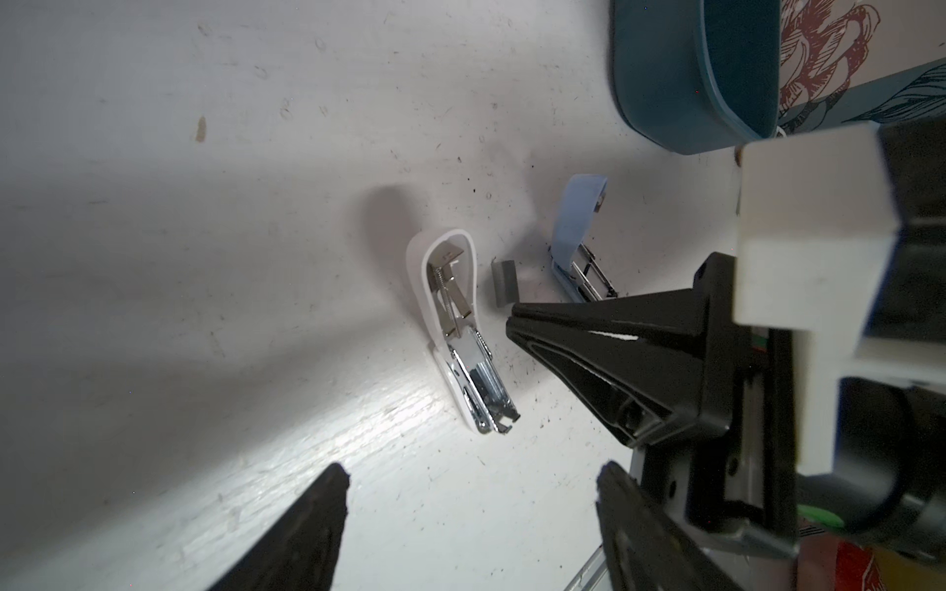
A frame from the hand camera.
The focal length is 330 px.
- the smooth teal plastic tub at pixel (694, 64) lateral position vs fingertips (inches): 5.5 right
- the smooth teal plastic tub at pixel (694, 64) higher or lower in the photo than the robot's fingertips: higher
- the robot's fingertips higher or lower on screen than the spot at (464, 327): lower
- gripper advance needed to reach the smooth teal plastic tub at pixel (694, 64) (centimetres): 17.6
